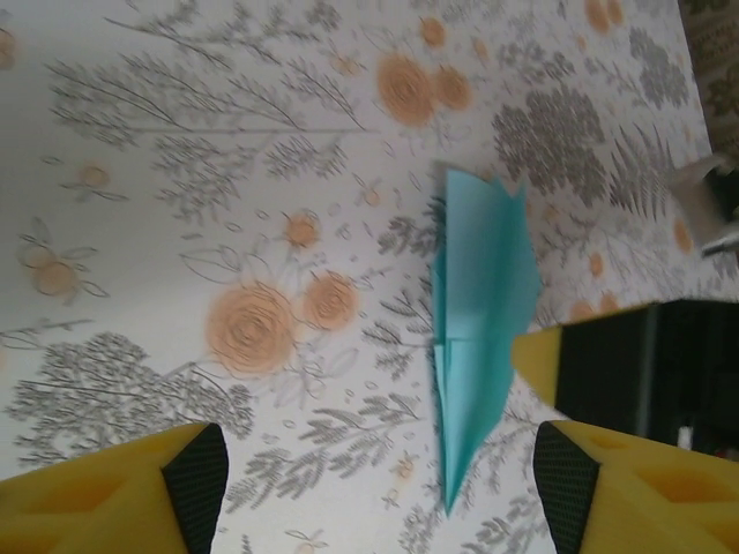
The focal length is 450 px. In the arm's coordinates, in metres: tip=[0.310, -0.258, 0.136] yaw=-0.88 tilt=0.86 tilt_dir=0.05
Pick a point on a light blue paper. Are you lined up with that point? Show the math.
Light blue paper: pixel (486, 283)
Spot straight below the gripper: (220, 407)
Error right in the image ≈ 0.157 m
Error up in the image ≈ 0.067 m
Image right, in the arm's axes = (cos(yaw), sin(yaw)) = (cos(-0.88), sin(-0.88)) = (0.637, -0.771)
Image up, in the arm's axes = (-sin(yaw), cos(yaw)) = (0.771, 0.637)
Move = error right × image right + error up × image up = 0.157 × (0.637, -0.771) + 0.067 × (0.771, 0.637) = (0.152, -0.078) m
Target = tip + move = (0.310, -0.258) + (0.152, -0.078) = (0.462, -0.336) m
Length of the move = √(0.152² + (-0.078)²) = 0.171 m
Lined up (within 0.02 m)? 0.171 ≥ 0.02, so no
